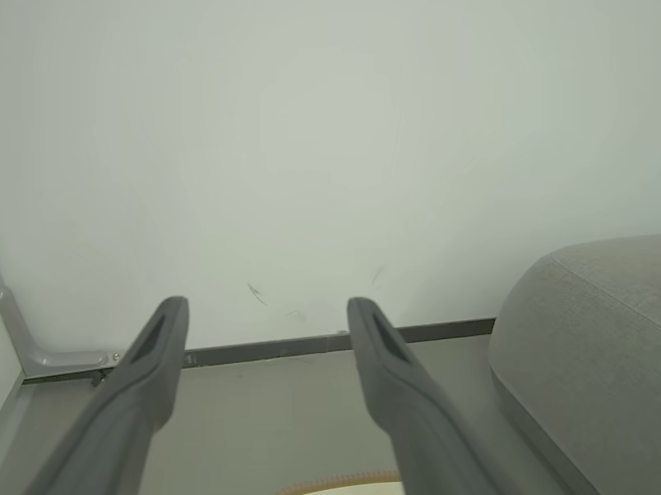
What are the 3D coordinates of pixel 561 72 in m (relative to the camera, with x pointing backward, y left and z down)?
(-0.833, -0.437, -0.333)

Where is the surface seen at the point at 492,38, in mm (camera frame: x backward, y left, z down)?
(-778, -289, -375)

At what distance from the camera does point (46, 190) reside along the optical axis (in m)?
0.703

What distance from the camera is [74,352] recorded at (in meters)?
0.822

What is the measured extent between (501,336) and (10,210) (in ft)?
3.165

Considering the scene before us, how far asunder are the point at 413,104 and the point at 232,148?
0.351 metres

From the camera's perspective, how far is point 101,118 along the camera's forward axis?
683mm

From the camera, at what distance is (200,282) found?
33.52 inches

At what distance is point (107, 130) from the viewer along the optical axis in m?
0.692

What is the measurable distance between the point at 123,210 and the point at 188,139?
19.3cm

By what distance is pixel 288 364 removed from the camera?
94.9cm

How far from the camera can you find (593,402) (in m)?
0.565

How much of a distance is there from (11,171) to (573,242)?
1222 millimetres

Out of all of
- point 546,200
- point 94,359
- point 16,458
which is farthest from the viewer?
point 546,200

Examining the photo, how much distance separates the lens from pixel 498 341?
77.0 centimetres

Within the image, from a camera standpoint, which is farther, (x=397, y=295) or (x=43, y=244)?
(x=397, y=295)

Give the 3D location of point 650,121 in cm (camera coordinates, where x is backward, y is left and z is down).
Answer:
(-92.0, -66.9, -26.4)

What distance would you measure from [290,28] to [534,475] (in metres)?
0.888

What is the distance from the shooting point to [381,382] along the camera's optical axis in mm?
79

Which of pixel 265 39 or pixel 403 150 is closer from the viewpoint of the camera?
pixel 265 39

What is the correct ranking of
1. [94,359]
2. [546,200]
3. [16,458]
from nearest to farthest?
1. [16,458]
2. [94,359]
3. [546,200]

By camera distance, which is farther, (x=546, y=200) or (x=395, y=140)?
(x=546, y=200)

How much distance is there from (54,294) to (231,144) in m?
0.502
